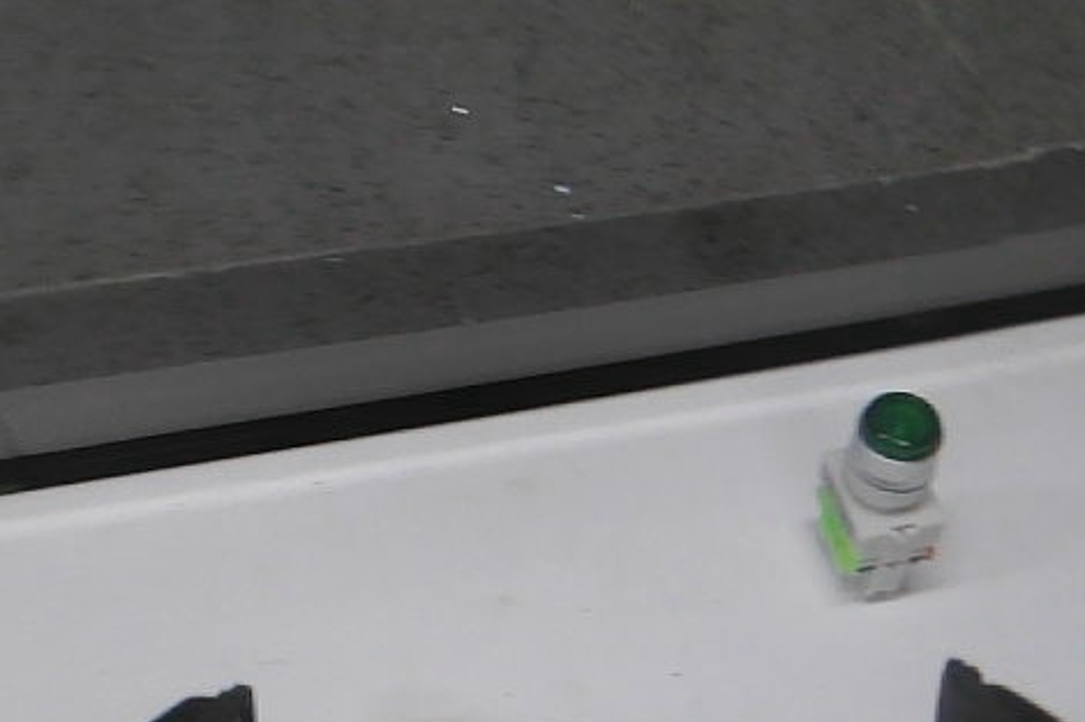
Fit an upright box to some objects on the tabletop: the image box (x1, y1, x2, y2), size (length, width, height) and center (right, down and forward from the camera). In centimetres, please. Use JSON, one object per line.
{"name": "white bottle with green cap", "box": [820, 392, 944, 600], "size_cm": [3.3, 3.1, 8.2], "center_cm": [11.1, 4.9, 36.6]}

